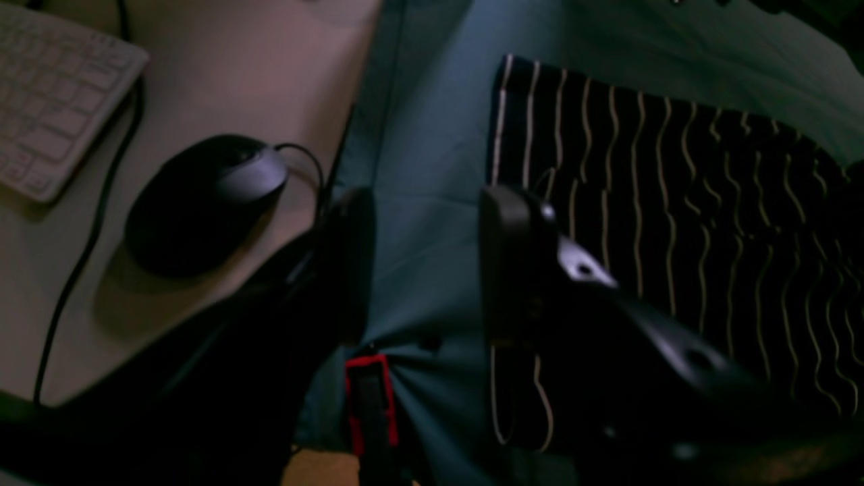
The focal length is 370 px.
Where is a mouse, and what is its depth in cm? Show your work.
Pixel: (202, 195)
Edges: (146, 269), (256, 140)
Span in pixels = √((256 - 146)² + (269 - 140)²) = 170 px
Actual span ≈ 10.3 cm
Depth = focal length × actual span / span in pixels = 370 × 10.3 / 170 = 22.4 cm
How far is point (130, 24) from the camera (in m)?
0.278
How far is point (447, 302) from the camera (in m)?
0.258
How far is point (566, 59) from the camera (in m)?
0.355
